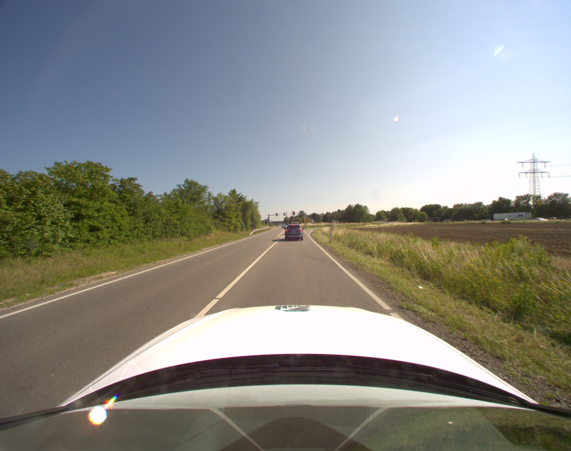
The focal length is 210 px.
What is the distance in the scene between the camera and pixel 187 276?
21.4 ft

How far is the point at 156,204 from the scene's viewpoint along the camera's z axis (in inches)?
650

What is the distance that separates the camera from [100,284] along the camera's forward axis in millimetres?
5660

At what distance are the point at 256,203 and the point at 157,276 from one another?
5330 centimetres

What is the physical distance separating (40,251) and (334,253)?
1156 centimetres

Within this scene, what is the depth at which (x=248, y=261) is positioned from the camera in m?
8.99

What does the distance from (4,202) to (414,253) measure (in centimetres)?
1466

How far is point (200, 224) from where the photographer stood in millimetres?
19877

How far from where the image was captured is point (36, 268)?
689 cm

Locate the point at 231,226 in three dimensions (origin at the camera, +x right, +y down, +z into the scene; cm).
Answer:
(-888, 30, 3298)

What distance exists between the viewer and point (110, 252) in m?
10.1

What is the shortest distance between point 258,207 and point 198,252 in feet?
154

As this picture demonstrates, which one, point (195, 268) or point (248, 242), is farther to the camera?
point (248, 242)

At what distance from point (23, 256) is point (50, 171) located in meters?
4.71

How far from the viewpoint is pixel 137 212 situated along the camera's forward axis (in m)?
13.6

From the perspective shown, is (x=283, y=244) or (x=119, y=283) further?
(x=283, y=244)

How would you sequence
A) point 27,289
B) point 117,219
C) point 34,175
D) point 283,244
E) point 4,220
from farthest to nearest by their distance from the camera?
point 283,244, point 117,219, point 34,175, point 4,220, point 27,289

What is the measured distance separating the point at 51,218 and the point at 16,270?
2238 mm

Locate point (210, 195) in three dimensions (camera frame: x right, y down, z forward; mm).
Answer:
(-11524, -4089, 31014)

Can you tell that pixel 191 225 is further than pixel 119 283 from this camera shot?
Yes

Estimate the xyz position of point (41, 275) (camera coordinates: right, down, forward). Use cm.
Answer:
(-707, 144, 609)

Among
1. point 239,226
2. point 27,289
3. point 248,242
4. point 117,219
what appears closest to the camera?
point 27,289

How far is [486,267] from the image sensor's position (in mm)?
5194
